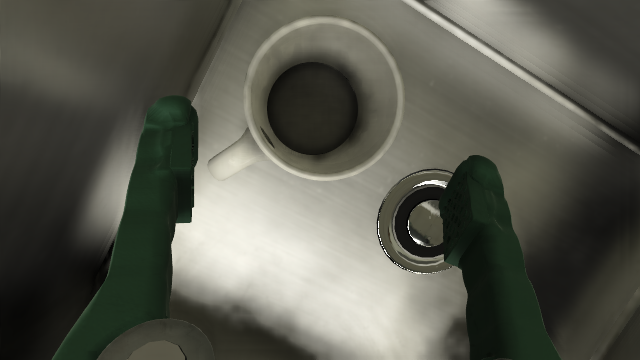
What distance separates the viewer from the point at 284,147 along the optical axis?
0.765 ft

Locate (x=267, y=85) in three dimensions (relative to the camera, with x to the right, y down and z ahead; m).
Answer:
(-0.034, -0.062, 0.218)

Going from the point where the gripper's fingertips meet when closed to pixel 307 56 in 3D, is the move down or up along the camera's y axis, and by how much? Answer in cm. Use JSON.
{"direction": "up", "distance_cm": 7.4}

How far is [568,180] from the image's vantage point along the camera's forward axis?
28.7cm

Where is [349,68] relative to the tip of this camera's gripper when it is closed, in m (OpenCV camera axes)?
(0.016, -0.065, 0.089)

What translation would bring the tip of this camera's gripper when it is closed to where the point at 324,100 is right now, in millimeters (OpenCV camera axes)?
(0, -50, 115)

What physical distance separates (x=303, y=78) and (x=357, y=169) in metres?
0.11

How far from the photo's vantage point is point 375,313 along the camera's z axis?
290mm

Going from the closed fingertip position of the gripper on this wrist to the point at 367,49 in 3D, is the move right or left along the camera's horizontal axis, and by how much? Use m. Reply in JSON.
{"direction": "right", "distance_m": 0.021}

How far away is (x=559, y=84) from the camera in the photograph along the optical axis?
262mm

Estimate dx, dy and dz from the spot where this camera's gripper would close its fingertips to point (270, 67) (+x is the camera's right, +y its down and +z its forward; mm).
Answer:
(-32, -55, 57)

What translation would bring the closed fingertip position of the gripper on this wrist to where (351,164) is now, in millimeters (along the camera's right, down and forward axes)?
(13, 1, 44)

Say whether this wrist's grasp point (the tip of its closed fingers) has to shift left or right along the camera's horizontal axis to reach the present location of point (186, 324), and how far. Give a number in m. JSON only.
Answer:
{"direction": "left", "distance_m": 0.027}

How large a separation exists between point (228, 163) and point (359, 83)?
0.11 meters

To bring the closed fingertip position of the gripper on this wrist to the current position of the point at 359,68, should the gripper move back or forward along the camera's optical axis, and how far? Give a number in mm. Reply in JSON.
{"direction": "forward", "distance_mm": 73}

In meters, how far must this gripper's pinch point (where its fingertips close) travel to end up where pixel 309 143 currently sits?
0.12

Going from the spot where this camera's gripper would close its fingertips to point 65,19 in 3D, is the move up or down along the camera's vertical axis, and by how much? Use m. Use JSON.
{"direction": "up", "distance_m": 0.047}

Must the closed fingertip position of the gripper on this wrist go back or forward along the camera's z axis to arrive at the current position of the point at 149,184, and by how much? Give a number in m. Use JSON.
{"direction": "back", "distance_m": 0.049}

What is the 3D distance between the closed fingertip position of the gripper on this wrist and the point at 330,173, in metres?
0.04

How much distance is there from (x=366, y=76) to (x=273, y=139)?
70mm
